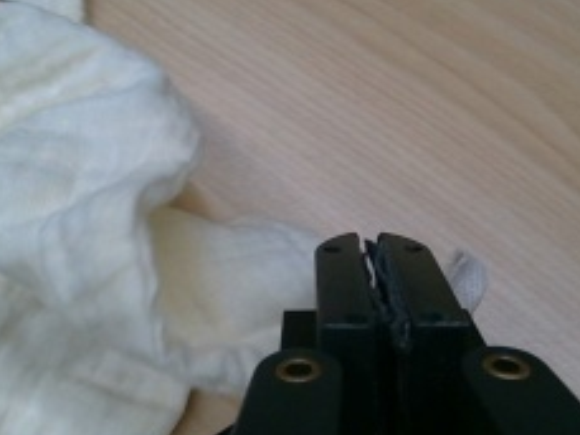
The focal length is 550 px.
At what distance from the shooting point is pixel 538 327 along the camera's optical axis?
0.142 metres

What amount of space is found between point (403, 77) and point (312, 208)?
0.059 meters

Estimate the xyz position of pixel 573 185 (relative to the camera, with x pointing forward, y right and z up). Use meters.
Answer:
(0.162, 0.086, 0.010)

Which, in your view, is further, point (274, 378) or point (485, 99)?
point (485, 99)

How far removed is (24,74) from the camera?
0.615ft

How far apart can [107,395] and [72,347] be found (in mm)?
16

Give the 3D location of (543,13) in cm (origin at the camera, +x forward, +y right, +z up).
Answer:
(19.6, 9.1, 7.3)

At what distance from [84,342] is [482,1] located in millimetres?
175

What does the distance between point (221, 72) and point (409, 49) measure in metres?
0.065

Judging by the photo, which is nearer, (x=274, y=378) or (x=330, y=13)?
(x=274, y=378)

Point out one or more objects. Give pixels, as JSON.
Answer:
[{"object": "cloth", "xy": [16, 226]}]

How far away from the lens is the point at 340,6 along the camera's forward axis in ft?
0.662

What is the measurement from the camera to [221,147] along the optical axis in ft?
0.573

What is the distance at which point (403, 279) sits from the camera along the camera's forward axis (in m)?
0.084

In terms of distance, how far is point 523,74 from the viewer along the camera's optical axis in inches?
7.20

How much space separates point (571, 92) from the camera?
179 mm

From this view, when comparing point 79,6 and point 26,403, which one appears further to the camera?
point 79,6

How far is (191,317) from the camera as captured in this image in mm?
133
